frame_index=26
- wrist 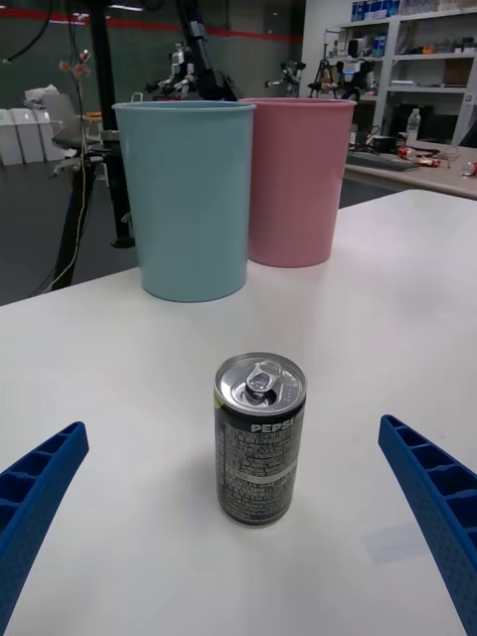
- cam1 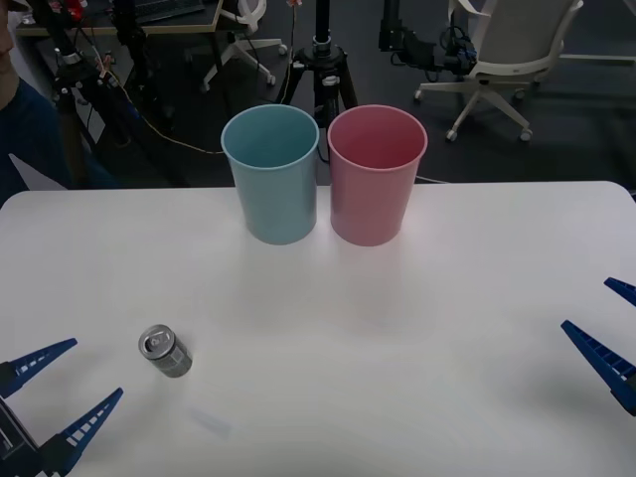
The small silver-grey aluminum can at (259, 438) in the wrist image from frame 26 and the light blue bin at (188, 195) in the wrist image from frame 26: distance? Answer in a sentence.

The direct distance between the small silver-grey aluminum can at (259, 438) in the wrist image from frame 26 and the light blue bin at (188, 195) in the wrist image from frame 26 works out to 0.30 metres.

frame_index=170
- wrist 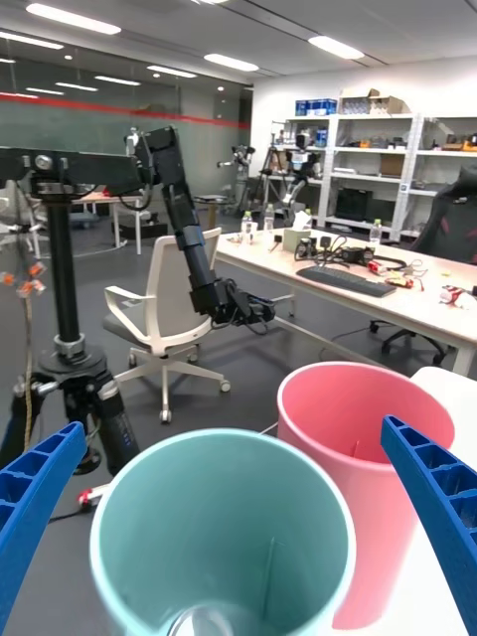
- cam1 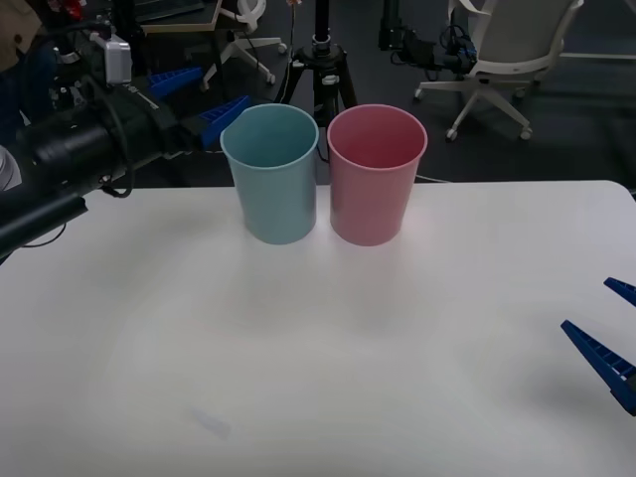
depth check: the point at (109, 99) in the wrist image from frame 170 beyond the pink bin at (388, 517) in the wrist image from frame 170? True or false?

True.

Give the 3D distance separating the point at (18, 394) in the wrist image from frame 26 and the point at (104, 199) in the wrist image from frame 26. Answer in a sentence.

As the crow flies, the point at (18, 394) in the wrist image from frame 26 to the point at (104, 199) in the wrist image from frame 26 is 4.30 metres.

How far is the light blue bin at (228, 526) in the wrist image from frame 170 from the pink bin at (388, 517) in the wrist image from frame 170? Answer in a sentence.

The 3D distance between the light blue bin at (228, 526) in the wrist image from frame 170 and the pink bin at (388, 517) in the wrist image from frame 170 comes to 0.13 metres.

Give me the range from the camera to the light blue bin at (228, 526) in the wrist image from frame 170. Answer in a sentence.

The z-distance from the camera to the light blue bin at (228, 526) in the wrist image from frame 170 is 0.33 metres.

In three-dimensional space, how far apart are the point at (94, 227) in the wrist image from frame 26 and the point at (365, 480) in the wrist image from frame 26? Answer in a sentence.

The segment joining the point at (94, 227) in the wrist image from frame 26 and the point at (365, 480) in the wrist image from frame 26 has a length of 3.59 metres.

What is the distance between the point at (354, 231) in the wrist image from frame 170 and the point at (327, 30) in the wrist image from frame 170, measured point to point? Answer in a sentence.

Taking depth into account, the point at (354, 231) in the wrist image from frame 170 and the point at (327, 30) in the wrist image from frame 170 are 3.20 metres apart.

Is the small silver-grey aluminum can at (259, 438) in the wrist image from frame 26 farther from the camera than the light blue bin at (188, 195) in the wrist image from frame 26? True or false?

False.

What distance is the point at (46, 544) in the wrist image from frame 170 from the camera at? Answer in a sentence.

The depth of the point at (46, 544) in the wrist image from frame 170 is 1.34 metres.

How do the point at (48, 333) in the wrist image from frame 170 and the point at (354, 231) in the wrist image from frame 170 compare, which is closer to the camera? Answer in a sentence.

Looking at the point at (48, 333) in the wrist image from frame 170 and the point at (354, 231) in the wrist image from frame 170, the camera sits closer to the point at (48, 333) in the wrist image from frame 170.

